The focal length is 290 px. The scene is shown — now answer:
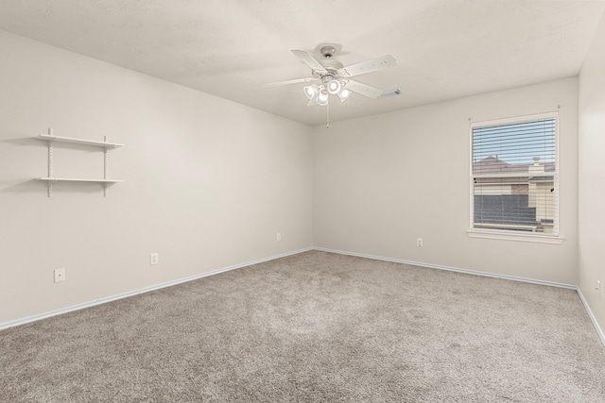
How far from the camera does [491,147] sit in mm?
3906

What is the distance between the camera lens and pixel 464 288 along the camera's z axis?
11.1 ft

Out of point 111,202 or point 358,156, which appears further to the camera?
point 358,156

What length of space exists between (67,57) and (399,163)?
426 cm

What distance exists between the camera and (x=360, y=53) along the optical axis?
2771mm

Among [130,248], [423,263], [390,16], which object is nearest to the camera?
[390,16]

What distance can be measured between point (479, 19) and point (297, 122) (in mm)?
3428

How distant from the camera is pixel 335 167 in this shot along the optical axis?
539 centimetres

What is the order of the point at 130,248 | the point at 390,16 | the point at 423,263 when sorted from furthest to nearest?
the point at 423,263
the point at 130,248
the point at 390,16

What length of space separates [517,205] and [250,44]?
12.2 ft

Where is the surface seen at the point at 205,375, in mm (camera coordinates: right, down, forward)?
(-581, 1043, 1752)

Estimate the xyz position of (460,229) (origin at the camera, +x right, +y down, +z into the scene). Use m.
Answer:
(2.22, 0.40, 4.11)

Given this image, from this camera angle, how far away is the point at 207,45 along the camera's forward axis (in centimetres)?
264

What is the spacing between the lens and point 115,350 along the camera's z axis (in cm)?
203

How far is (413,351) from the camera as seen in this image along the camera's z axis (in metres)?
2.02

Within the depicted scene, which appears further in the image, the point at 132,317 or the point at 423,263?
the point at 423,263

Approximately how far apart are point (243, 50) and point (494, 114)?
10.7 feet

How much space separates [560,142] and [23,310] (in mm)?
5689

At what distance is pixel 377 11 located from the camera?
84.6 inches

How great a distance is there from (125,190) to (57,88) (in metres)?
1.08

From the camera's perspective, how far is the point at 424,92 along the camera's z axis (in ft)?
12.5

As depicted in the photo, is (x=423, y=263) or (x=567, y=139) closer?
(x=567, y=139)

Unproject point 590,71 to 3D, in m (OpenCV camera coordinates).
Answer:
(2.58, -1.17, 2.62)
